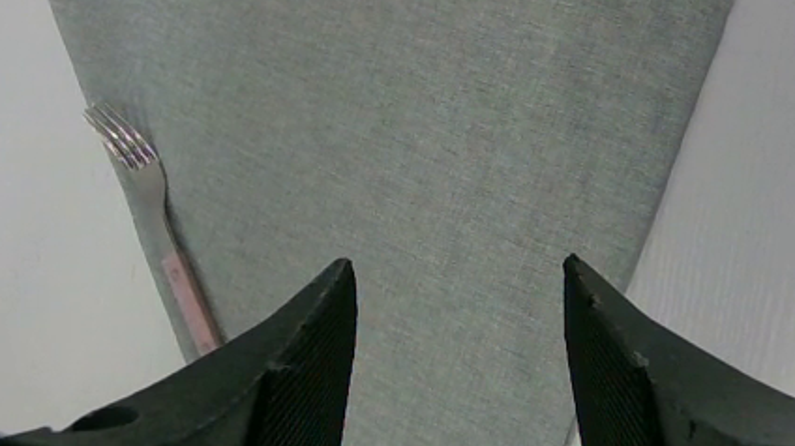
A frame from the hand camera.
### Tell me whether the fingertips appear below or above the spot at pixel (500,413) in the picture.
Above

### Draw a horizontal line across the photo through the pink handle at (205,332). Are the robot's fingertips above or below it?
Above

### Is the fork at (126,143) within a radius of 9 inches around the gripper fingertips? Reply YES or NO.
NO

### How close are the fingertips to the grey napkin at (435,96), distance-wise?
9 inches

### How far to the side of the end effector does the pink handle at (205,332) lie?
Left: 6 inches

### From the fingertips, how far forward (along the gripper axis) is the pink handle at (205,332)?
4 inches

